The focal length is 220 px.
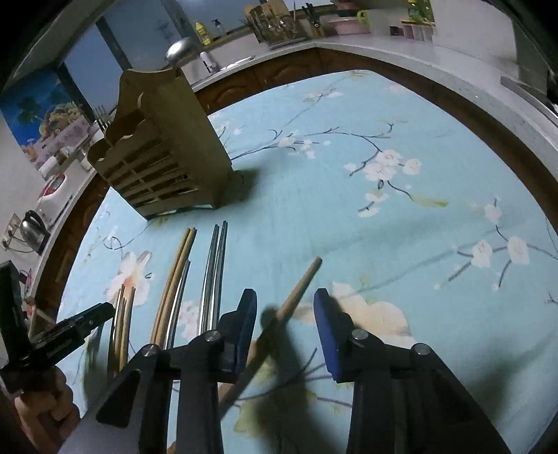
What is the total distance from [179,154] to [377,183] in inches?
6.71

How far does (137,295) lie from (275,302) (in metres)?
0.16

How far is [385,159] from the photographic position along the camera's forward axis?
0.17m

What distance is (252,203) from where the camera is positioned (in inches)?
7.73

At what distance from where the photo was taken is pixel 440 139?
0.542ft

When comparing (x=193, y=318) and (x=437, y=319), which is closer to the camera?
(x=437, y=319)

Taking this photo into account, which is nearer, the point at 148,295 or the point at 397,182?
the point at 397,182

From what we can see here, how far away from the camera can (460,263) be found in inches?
4.00

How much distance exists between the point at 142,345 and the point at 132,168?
0.577ft

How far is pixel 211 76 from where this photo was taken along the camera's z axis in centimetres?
97.9

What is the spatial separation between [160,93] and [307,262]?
18.3 cm

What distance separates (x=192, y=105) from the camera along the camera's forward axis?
165mm

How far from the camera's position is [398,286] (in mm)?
112

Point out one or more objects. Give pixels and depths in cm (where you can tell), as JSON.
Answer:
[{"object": "kitchen counter", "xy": [401, 45]}, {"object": "single wooden chopstick", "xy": [300, 286], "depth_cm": 13.5}, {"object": "kettle", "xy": [31, 231]}]

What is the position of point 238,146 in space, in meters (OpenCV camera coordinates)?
(-0.064, -0.131, 0.279)

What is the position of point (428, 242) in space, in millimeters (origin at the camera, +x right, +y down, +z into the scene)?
(95, 2, 119)

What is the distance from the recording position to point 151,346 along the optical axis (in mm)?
68
